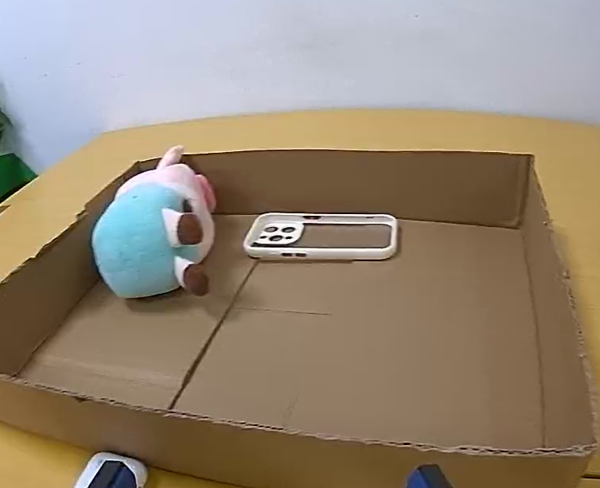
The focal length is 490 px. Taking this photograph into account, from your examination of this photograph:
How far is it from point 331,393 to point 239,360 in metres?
0.078

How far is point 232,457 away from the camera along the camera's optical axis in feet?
0.771

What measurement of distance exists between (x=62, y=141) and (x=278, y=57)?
630mm

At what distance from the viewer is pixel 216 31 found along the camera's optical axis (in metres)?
0.945

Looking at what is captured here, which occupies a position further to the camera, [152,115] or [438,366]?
[152,115]

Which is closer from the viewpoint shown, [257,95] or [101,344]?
[101,344]

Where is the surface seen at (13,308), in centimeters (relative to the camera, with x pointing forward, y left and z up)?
(37.8, 25.3, -4.8)

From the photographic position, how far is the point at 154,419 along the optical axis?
0.226 meters

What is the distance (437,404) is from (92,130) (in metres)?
1.116

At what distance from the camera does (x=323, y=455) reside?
0.689ft

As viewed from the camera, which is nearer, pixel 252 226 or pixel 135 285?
pixel 135 285

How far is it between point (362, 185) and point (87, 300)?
30.2 cm

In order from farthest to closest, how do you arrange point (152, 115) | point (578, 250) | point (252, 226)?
point (152, 115), point (252, 226), point (578, 250)

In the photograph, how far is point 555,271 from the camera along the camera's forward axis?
30.2 cm

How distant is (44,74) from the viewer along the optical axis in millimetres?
1080

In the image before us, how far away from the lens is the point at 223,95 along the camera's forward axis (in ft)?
3.347

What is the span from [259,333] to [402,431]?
0.143m

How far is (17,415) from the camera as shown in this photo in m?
0.294

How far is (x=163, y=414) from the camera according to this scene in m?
0.221

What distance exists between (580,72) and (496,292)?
2.179 ft

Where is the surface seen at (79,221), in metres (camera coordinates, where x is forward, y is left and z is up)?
(0.453, 0.216, 0.029)

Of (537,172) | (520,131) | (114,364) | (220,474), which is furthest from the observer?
(520,131)

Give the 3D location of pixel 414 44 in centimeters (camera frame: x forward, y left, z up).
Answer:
(86.6, -21.7, 38.8)
